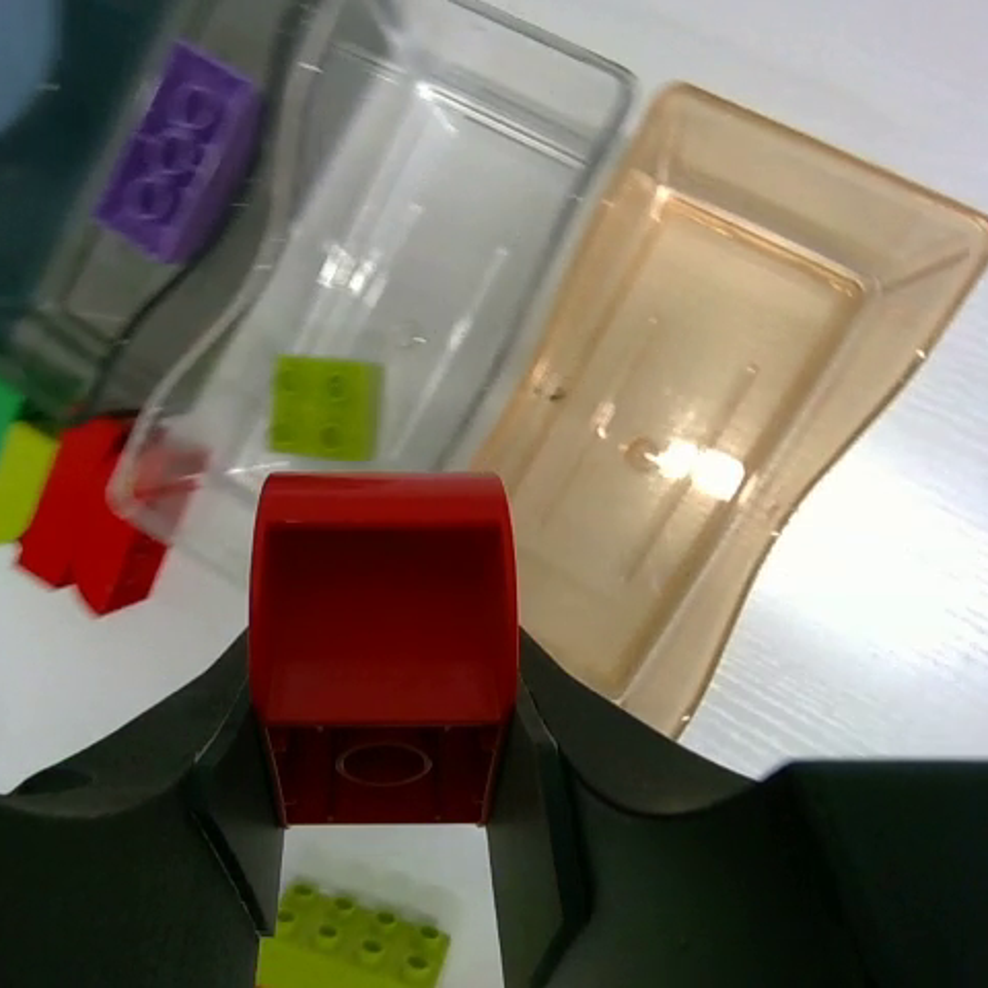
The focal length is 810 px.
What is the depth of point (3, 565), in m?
0.32
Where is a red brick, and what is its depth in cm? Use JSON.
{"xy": [383, 597], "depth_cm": 10.4}
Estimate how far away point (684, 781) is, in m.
0.07
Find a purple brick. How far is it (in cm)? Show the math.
Pixel: (175, 163)
Edge pixels: (138, 250), (229, 66)
Apparent span = √((229 − 138)² + (250 − 66)²) = 205 px
Physical span ≈ 6.4 cm
Distance from the camera = focal length × physical span ÷ apparent span = 810 × 6.4 ÷ 205 = 25.3 cm
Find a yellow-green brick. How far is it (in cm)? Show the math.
Pixel: (326, 408)
Edge pixels: (272, 405), (379, 413)
Apparent span = √((379 − 272)² + (413 − 405)²) = 107 px
Physical span ≈ 3.4 cm
Distance from the camera = focal length × physical span ÷ apparent span = 810 × 3.4 ÷ 107 = 25.7 cm
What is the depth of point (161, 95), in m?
0.26
